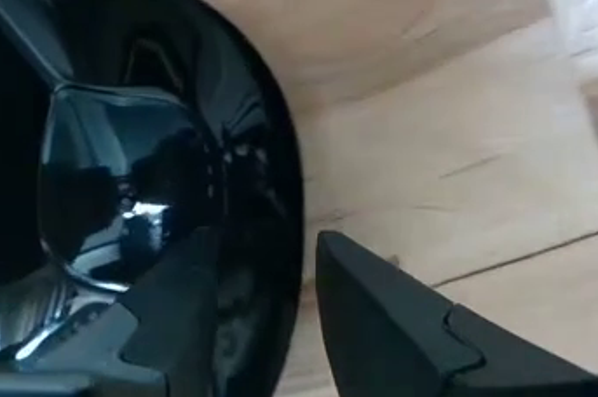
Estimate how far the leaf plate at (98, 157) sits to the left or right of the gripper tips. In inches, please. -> left by 1.4 inches
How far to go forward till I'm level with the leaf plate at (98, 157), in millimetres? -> about 15 millimetres
